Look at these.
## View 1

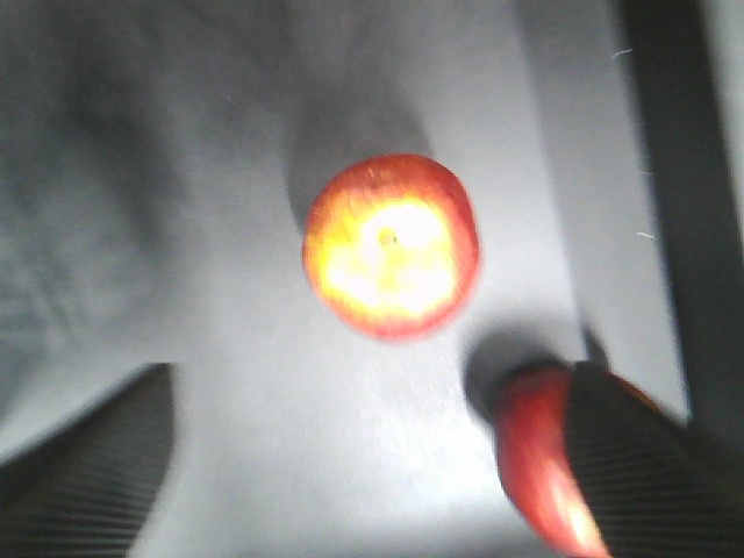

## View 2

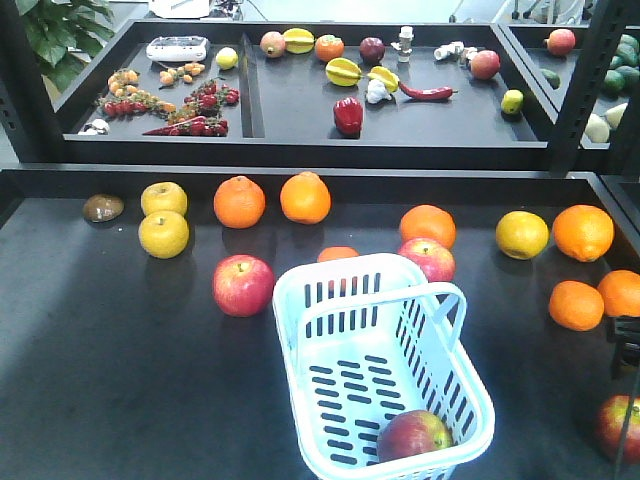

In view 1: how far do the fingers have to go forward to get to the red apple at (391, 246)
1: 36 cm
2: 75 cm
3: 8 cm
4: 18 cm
3
